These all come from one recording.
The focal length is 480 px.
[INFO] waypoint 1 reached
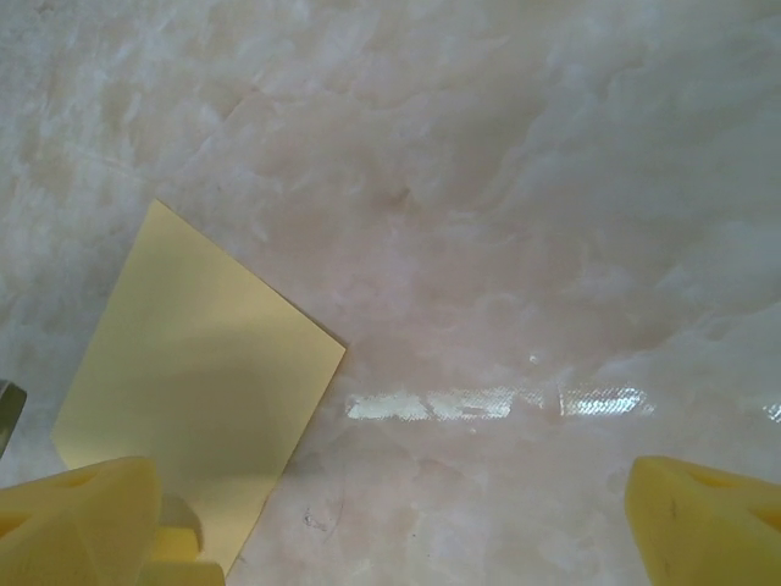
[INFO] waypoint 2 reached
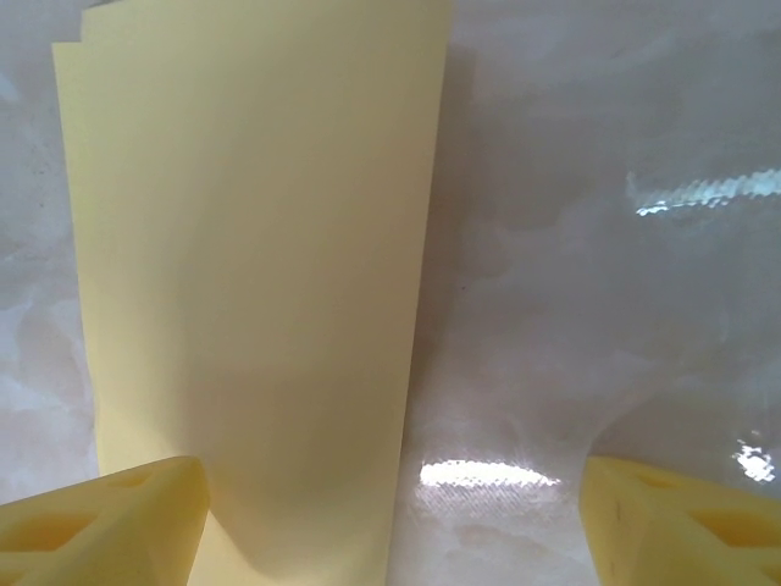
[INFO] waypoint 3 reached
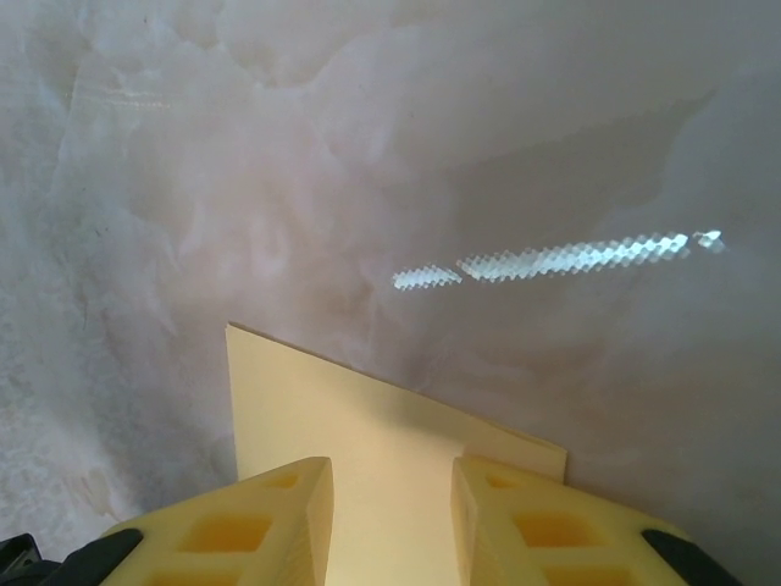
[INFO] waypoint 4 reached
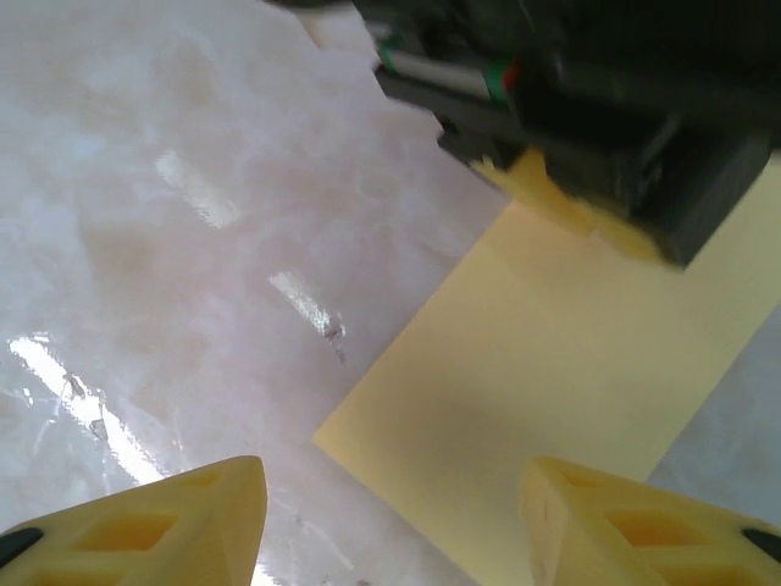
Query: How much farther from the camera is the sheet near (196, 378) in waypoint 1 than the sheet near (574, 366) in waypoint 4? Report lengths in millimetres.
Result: 100
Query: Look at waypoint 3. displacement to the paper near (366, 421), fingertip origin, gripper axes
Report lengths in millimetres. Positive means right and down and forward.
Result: [-6, -3, +14]
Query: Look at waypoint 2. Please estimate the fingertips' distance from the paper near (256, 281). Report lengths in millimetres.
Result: 48
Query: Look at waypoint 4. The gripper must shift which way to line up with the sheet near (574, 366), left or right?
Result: right
